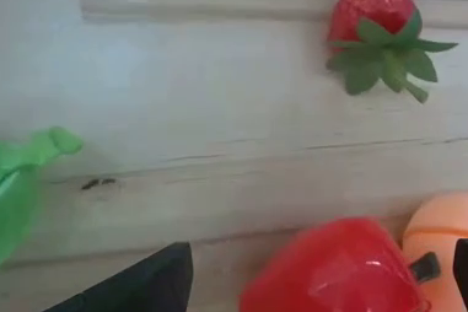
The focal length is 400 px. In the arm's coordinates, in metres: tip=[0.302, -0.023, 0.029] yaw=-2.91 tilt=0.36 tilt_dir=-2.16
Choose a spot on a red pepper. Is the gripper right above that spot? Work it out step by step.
Red pepper: at (337, 310)
Where the gripper would land: (320, 251)
Offset right in the picture ≈ 0.002 m
Offset up in the picture ≈ -0.014 m
Picture right, in the arm's axes = (cos(yaw), sin(yaw)) = (cos(-2.91), sin(-2.91)) = (-0.973, -0.230)
Picture up, in the arm's axes = (-sin(yaw), cos(yaw)) = (0.230, -0.973)
Move = offset right * picture right + offset up * picture up = 0.002 * (-0.973, -0.230) + (-0.014) * (0.230, -0.973) = (-0.005, 0.013) m
Target = tip + move = (0.302, -0.023) + (-0.005, 0.013) = (0.297, -0.010) m
Length of the move = sqrt((-0.005)^2 + 0.013^2) = 0.014 m
Lined up (within 0.02 m)? 0.014 < 0.02, so yes
